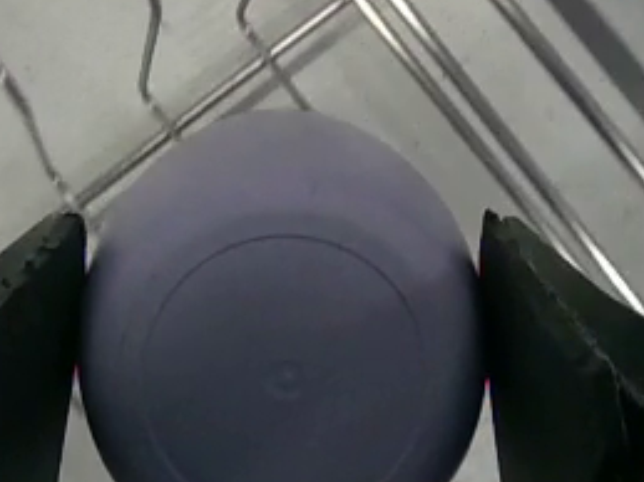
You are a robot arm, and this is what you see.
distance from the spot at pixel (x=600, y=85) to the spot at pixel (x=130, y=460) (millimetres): 186
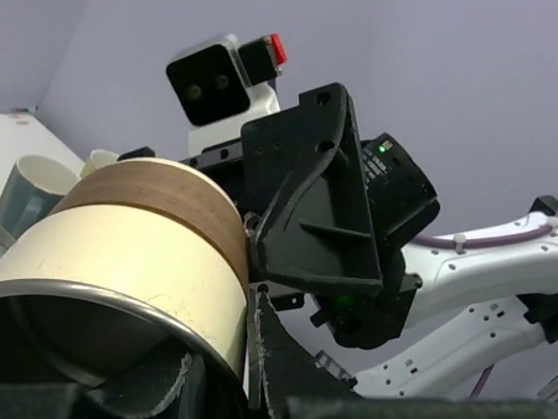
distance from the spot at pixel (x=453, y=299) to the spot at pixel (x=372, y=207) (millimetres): 141
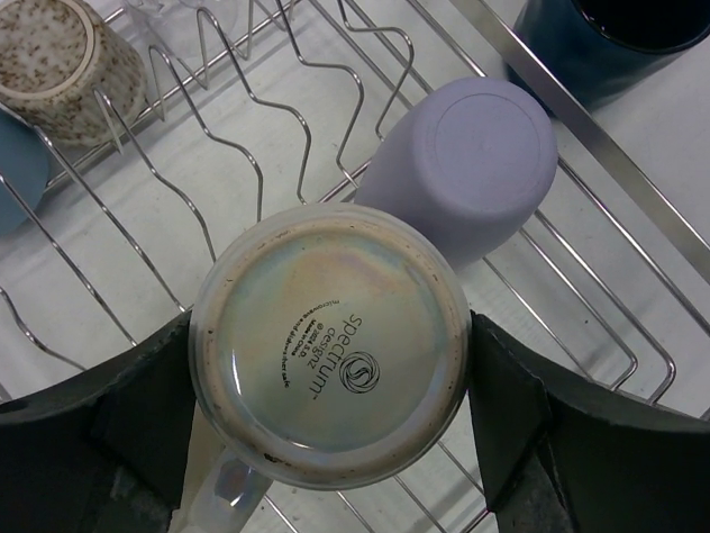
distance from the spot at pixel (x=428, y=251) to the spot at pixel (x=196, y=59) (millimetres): 240
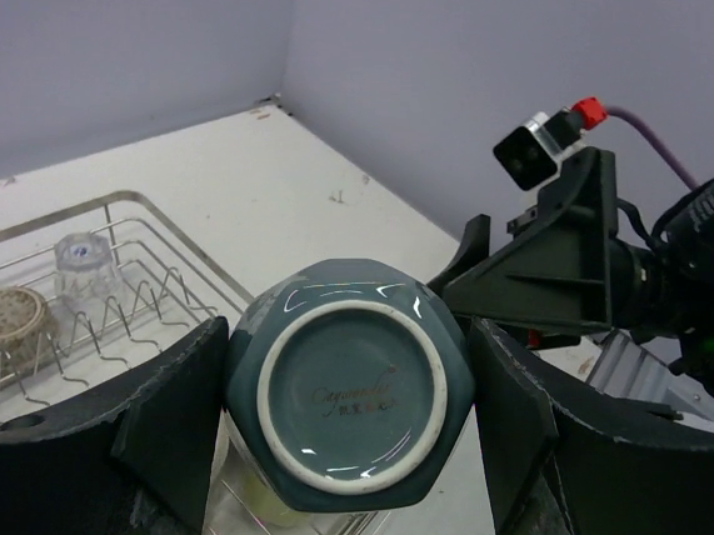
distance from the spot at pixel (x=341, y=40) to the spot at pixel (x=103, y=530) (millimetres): 859
